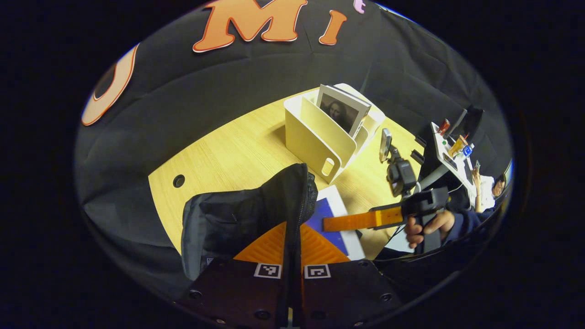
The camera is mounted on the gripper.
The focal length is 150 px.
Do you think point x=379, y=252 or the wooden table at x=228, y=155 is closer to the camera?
Point x=379, y=252
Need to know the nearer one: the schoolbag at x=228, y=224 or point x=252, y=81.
The schoolbag at x=228, y=224
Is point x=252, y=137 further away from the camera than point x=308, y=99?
Yes
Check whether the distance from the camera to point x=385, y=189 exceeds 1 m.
No
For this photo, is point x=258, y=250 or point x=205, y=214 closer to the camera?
Point x=258, y=250
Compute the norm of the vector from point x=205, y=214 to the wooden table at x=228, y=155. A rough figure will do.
0.26 m
